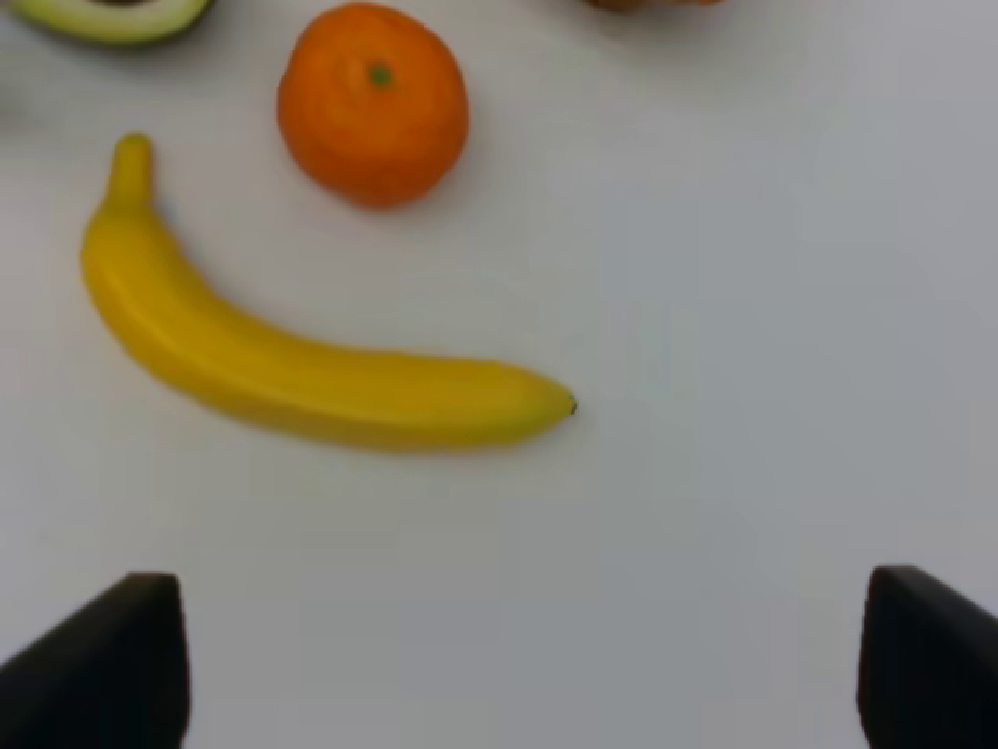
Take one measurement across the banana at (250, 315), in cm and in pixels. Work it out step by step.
Physical size ≈ 15.9 cm
Edge pixels: (89, 220), (472, 447)
Size in the image = √((472 - 89)² + (447 - 220)²) = 445 px
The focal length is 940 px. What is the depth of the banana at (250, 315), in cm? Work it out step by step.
Depth = focal length · physical size / size in the image = 940 · 15.9 / 445 = 33.6 cm
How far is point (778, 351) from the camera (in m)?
0.440
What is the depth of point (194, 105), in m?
0.374
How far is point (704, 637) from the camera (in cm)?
39.6
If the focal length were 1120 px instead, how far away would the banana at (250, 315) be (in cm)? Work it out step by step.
Depth = focal length · physical size / size in the image = 1120 · 15.9 / 445 = 40.0 cm
